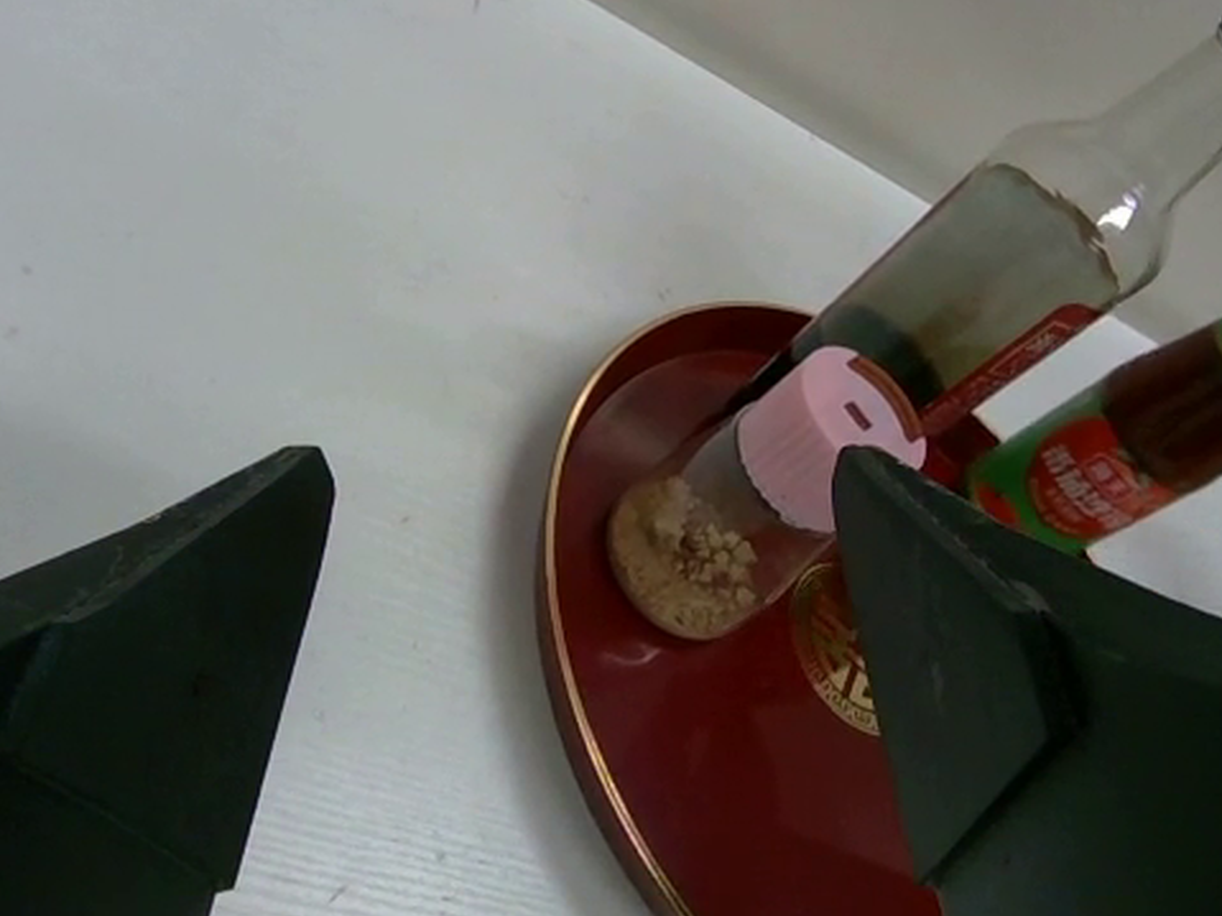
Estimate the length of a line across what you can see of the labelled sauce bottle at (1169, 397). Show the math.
True size ≈ 4.6 cm
Endpoints: (1144, 355), (1217, 477)
Size in the image = sqrt((1217 - 1144)^2 + (477 - 355)^2) = 142 px
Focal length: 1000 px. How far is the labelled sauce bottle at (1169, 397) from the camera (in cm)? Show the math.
Distance = focal length * true size / size in the image = 1000 * 4.6 / 142 = 32.4 cm
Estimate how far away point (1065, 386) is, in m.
0.609
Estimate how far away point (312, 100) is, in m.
0.415
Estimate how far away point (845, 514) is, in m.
0.144
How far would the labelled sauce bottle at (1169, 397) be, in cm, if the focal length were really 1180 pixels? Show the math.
Distance = focal length * true size / size in the image = 1180 * 4.6 / 142 = 38.2 cm
